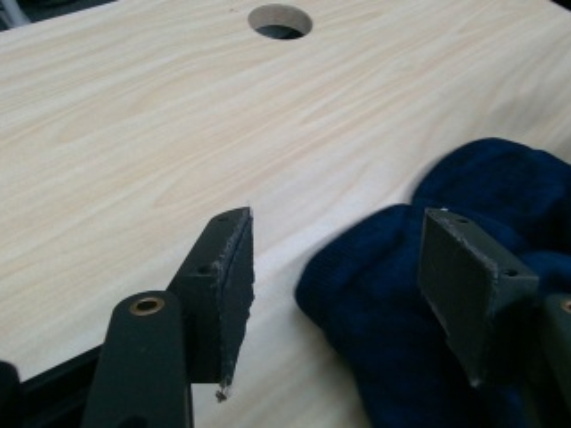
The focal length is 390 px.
Does the spot at pixel 530,275 appear closer to the camera than the spot at pixel 282,252 in this picture? (yes/no) -> Yes.
Estimate the real-world distance between the spot at pixel 559,90 and the spot at pixel 511,147. Measure in inches. Reply in plain English. -> Around 5.0 inches, point to point.
If you measured from the camera, would the spot at pixel 511,147 or the spot at pixel 559,90 be closer? Reply in plain English. -> The spot at pixel 511,147 is nearer the lens.
How far is the spot at pixel 314,314 from where the picture was taken (inches)? Reply in plain English. -> Maybe 6.2 inches.
For this image, determine the depth of the spot at pixel 550,188. Measure in inches. Reply in plain English. -> The depth is 7.1 inches.
Work out how far the spot at pixel 470,361 is from the camera's viewpoint. Measure in inches. Reply in plain English. -> I'd say 2.9 inches.
